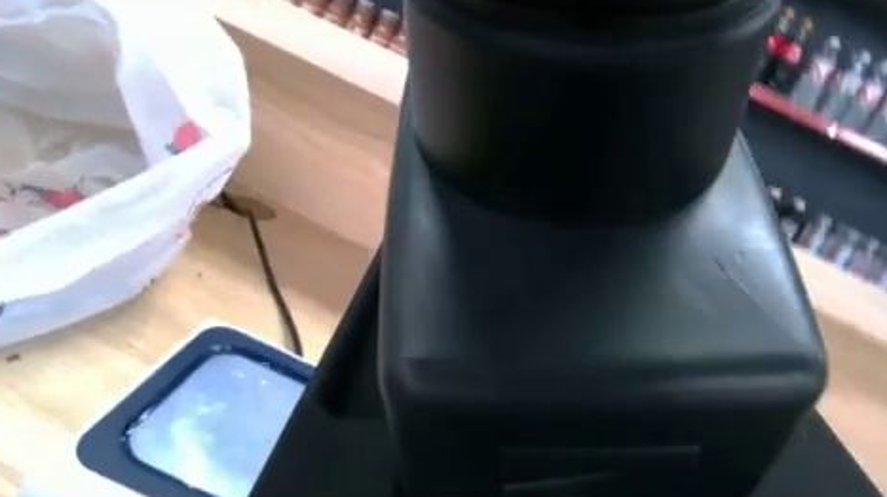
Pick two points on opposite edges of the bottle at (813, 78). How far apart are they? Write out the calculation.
Physical span ≈ 21.9 cm
Endpoints: (800, 106), (835, 37)
Apparent span = √((835 − 800)² + (106 − 37)²) = 77 px
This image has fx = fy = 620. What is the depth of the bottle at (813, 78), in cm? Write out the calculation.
Depth = focal length × physical span ÷ apparent span = 620 × 21.9 ÷ 77 = 176.3 cm
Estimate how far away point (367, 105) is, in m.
0.55
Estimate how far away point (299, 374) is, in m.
0.27
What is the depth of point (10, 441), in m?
0.27
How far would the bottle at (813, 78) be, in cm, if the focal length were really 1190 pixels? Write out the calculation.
Depth = focal length × physical span ÷ apparent span = 1190 × 21.9 ÷ 77 = 338.5 cm
